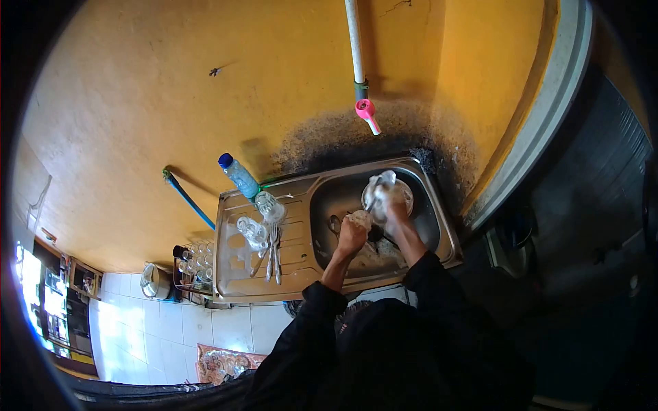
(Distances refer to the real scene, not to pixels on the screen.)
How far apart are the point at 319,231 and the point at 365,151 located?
29.7 cm

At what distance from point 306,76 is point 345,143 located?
24.4 centimetres

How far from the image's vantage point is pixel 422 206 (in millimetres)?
641

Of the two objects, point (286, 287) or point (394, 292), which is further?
point (394, 292)

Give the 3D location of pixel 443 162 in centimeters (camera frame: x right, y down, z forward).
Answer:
(31.0, -13.1, 54.9)

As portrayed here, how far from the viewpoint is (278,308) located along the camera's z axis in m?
1.354

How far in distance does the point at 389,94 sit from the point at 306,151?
294 mm

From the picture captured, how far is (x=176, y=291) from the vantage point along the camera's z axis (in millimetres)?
1401

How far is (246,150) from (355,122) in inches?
12.82

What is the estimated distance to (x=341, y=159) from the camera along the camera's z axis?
67.6 centimetres

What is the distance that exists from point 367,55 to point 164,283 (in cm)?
210.0

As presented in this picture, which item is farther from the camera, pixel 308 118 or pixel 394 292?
pixel 394 292

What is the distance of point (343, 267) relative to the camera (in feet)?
1.338

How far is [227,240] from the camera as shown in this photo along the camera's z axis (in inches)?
24.40

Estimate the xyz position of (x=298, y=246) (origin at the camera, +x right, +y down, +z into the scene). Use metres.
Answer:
(-0.107, 0.108, 0.587)

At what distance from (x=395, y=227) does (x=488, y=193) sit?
237mm

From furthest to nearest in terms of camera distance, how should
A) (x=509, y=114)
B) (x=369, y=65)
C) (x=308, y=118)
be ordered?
(x=308, y=118)
(x=369, y=65)
(x=509, y=114)

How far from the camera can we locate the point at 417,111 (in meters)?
0.522

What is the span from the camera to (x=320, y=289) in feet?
1.266

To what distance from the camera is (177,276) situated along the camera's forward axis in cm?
87.5

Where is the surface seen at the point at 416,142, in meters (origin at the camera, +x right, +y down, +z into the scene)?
(0.261, -0.213, 0.634)

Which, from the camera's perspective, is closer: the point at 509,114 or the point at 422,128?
the point at 509,114

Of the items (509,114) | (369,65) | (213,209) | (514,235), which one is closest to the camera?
(509,114)
